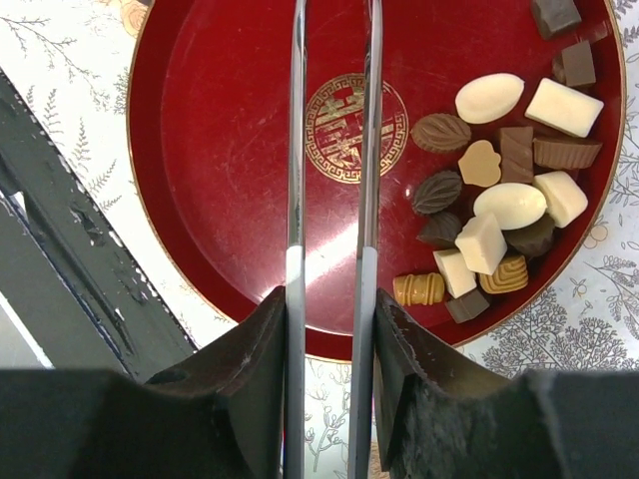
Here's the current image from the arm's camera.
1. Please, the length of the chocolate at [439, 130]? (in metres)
It's about 0.034 metres long.
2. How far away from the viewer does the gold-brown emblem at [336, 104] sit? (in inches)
It's roughly 11.1 inches from the lens.
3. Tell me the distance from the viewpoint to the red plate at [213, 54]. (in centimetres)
29.5 centimetres or so.
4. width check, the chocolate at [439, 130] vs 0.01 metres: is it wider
Yes
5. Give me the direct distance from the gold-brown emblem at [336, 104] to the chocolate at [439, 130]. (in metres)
0.070 metres
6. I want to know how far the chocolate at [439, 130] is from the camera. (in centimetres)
Estimated at 25.8 centimetres.
